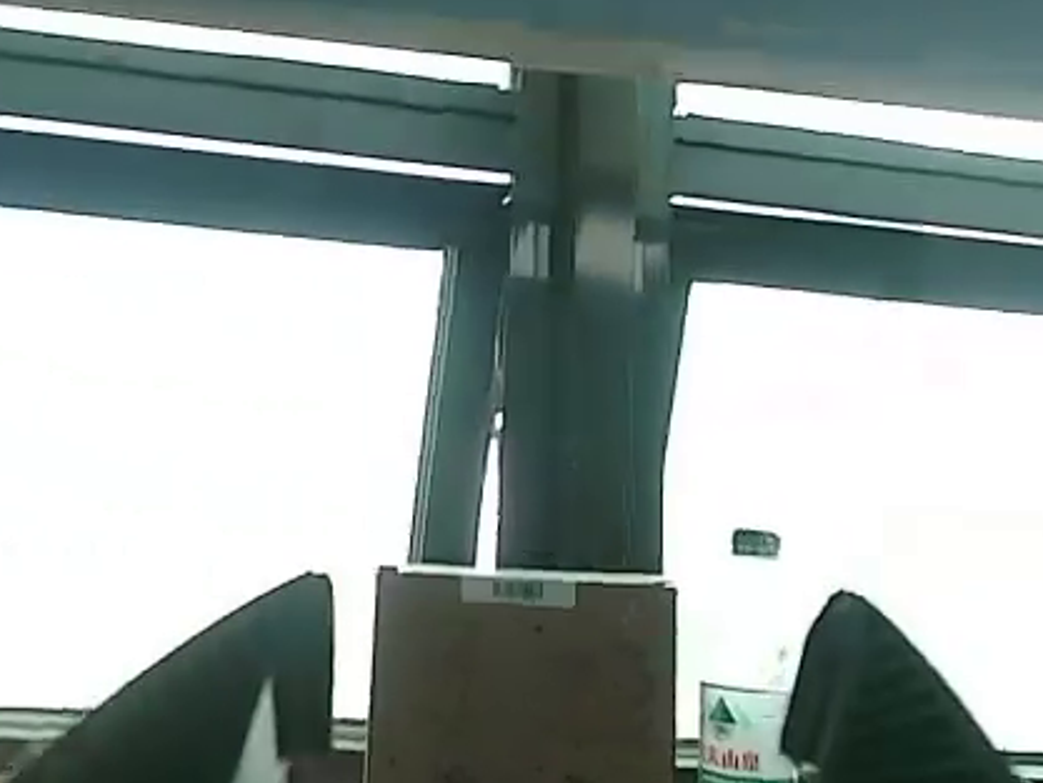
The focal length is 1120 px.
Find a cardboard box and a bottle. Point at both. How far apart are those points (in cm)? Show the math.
Cardboard box: at (516, 734), depth ≈ 63.2 cm
Bottle: at (741, 724), depth ≈ 67.4 cm
Gap in the image plane ≈ 13.7 cm
Depth gap = 67.4 - 63.2 = 4.2 cm
Total distance = sqrt(gap in the image plane^2 + depth gap^2) = sqrt(13.7^2 + 4.2^2) = 14.3 cm
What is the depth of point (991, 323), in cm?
88.6
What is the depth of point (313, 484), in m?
0.84
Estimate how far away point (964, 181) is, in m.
0.83
